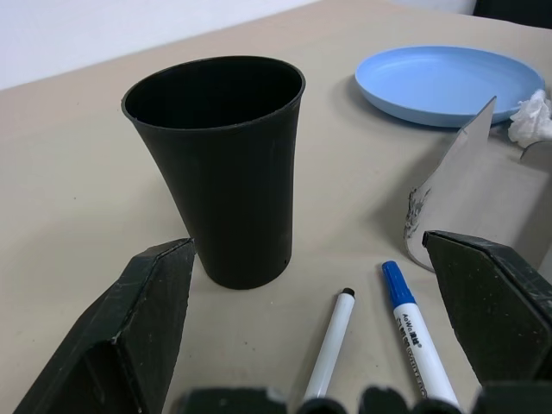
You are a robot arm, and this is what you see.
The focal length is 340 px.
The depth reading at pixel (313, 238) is 9.0 inches.
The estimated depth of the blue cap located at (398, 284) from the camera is 7.5 inches.
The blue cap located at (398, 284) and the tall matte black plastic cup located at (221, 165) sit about 4.7 inches from each other.
